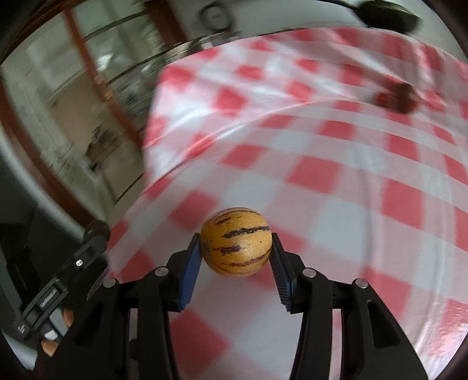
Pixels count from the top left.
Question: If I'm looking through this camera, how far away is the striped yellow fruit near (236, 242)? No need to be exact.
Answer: 9 cm from the camera.

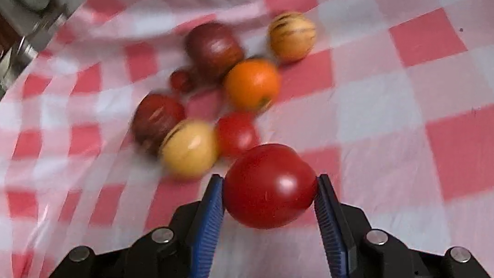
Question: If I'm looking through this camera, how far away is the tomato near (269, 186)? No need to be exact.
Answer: 11 cm from the camera.

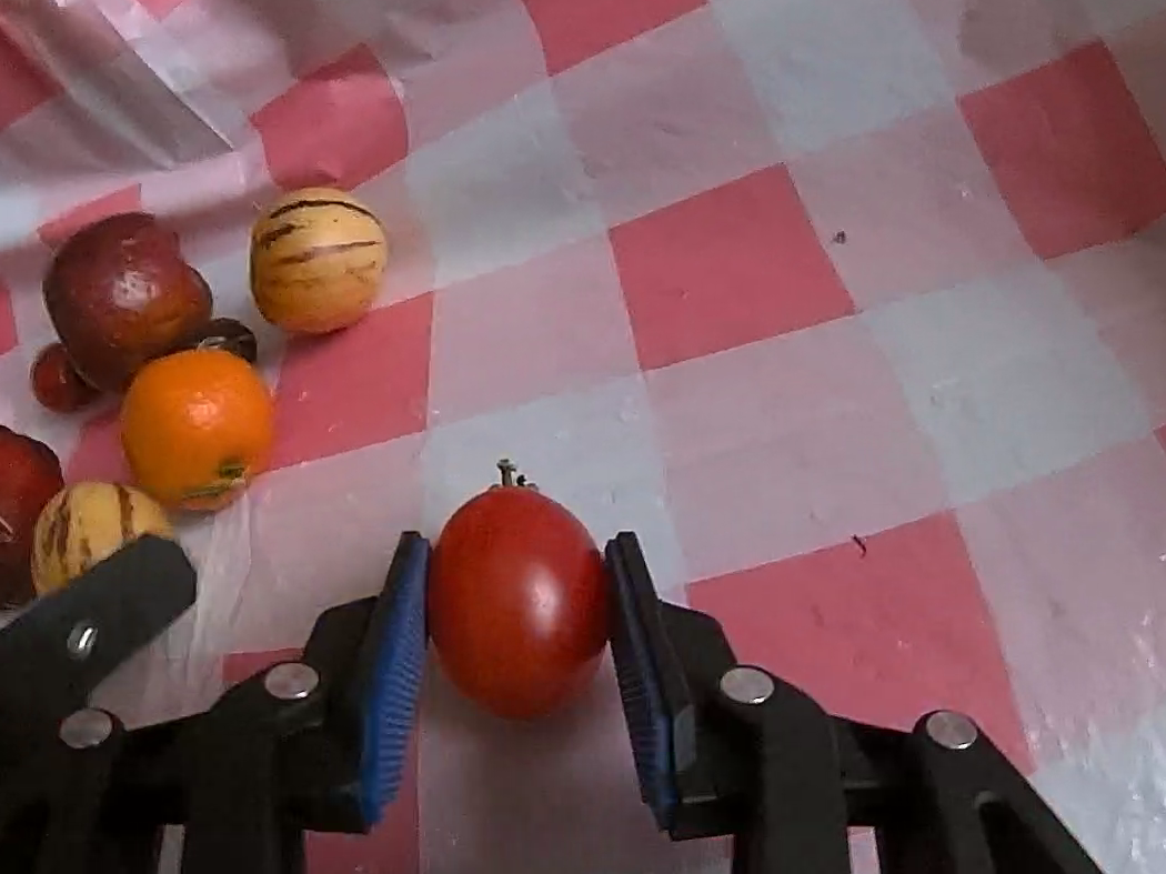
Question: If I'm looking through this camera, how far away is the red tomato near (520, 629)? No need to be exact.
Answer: 10 cm from the camera.

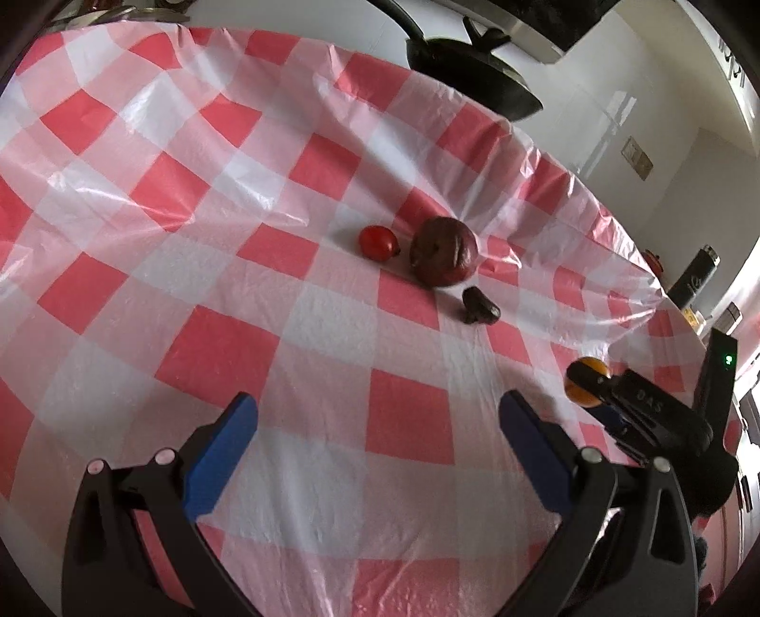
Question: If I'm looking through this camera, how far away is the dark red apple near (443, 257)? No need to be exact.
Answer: 24 cm from the camera.

